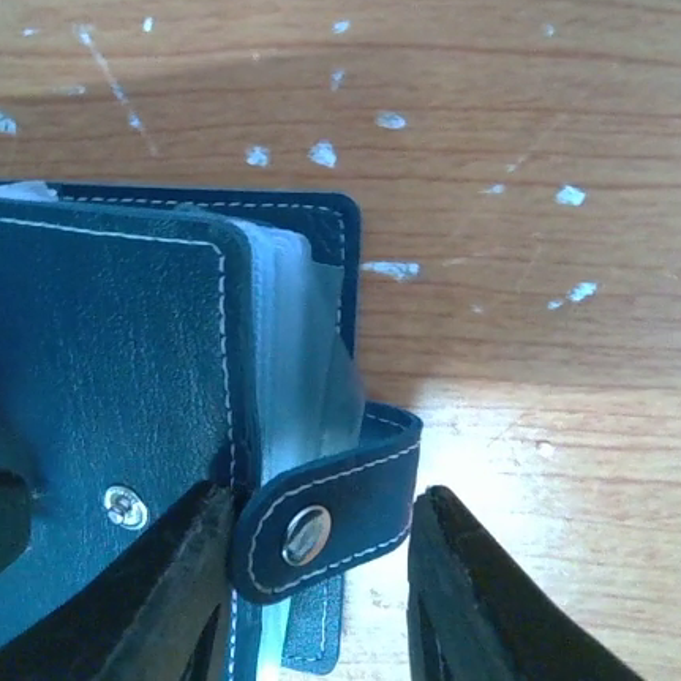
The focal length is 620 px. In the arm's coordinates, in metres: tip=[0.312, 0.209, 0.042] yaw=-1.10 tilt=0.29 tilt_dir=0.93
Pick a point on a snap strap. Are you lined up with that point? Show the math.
Snap strap: at (343, 474)
Where the gripper would land: (328, 509)
Gap right in the image ≈ 0.002 m
Gap up in the image ≈ 0.007 m
Image right, in the arm's axes = (cos(yaw), sin(yaw)) = (cos(-1.10), sin(-1.10)) = (0.454, -0.891)
Image up, in the arm's axes = (-sin(yaw), cos(yaw)) = (0.891, 0.454)
Move = gap right × image right + gap up × image up = 0.002 × (0.454, -0.891) + 0.007 × (0.891, 0.454) = (0.007, 0.001) m
Target = tip + move = (0.312, 0.209) + (0.007, 0.001) = (0.319, 0.210) m
Length of the move = √(0.007² + 0.001²) = 0.007 m
Lined up (within 0.02 m)? 0.007 < 0.02, so yes
